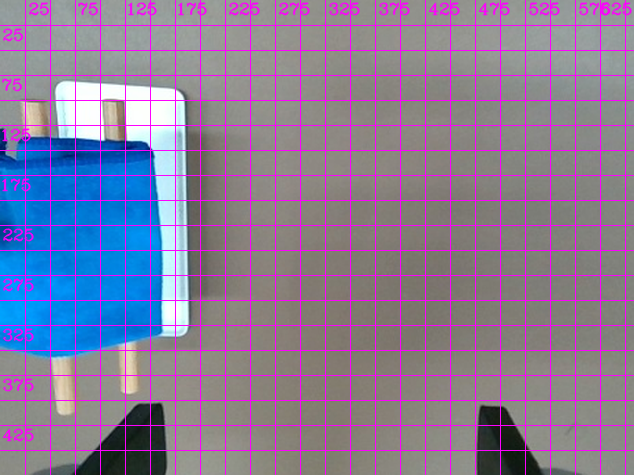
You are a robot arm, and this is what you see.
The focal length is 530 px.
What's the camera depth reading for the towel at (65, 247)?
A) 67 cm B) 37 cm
B) 37 cm
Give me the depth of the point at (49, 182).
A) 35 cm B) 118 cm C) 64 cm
A) 35 cm
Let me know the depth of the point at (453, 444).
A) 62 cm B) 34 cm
A) 62 cm
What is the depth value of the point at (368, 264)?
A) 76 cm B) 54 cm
B) 54 cm
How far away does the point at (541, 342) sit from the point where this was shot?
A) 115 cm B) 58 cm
B) 58 cm
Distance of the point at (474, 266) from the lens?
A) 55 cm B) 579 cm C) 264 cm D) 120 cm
A) 55 cm
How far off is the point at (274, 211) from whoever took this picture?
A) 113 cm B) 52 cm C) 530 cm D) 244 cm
B) 52 cm
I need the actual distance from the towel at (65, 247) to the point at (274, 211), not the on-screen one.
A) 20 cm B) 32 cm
A) 20 cm
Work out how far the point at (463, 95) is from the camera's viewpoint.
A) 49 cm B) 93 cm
A) 49 cm
